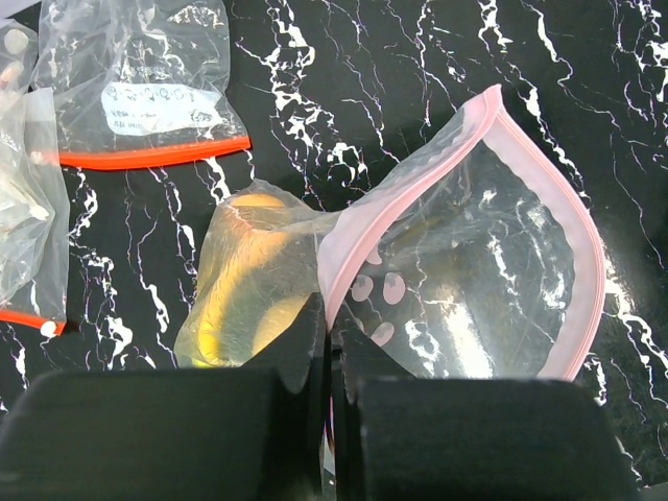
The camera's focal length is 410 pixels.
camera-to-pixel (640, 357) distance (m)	0.358
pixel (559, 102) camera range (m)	0.385
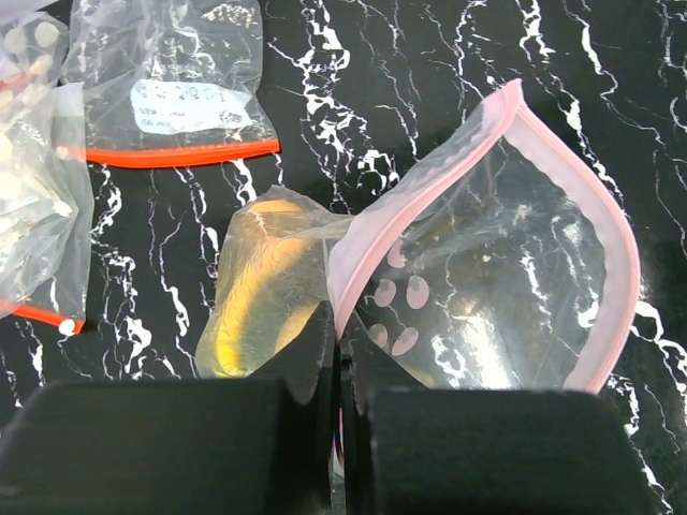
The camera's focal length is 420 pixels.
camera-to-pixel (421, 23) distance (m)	0.418
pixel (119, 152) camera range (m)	0.445
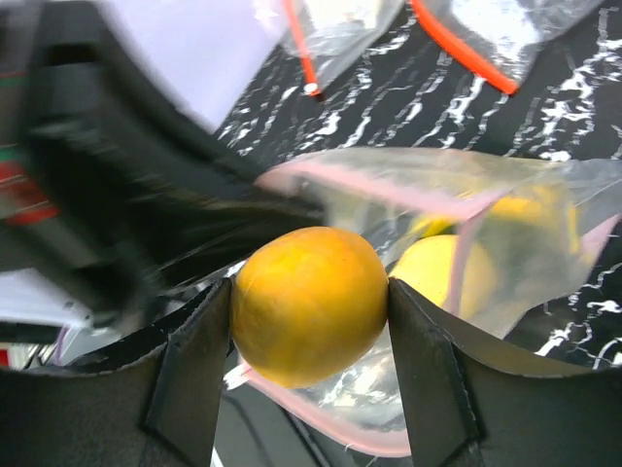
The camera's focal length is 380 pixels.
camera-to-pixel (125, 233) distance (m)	0.123
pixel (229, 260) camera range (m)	0.175
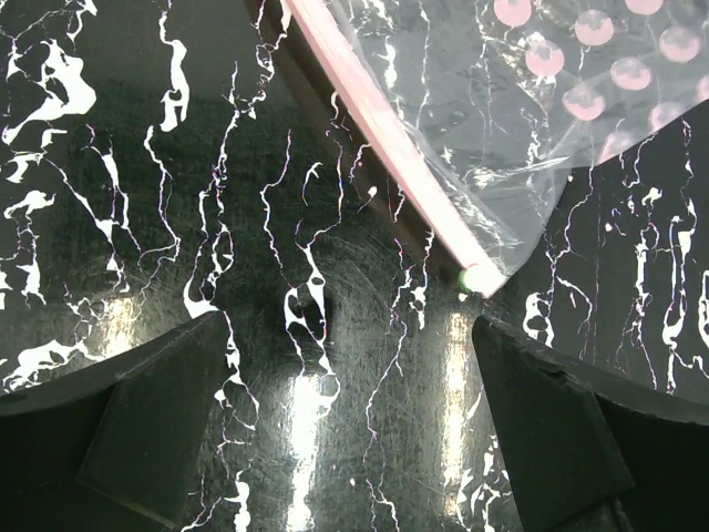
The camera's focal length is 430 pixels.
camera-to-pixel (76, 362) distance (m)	0.217
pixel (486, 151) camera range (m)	0.296
